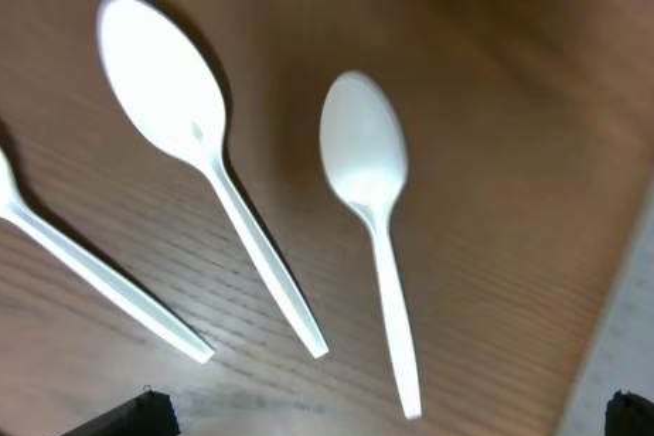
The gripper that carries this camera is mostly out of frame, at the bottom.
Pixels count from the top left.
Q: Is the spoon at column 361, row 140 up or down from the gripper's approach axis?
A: up
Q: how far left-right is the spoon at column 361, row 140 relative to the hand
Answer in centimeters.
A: left 1.0 cm
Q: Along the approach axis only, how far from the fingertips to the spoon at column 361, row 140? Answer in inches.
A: approximately 5.4 in
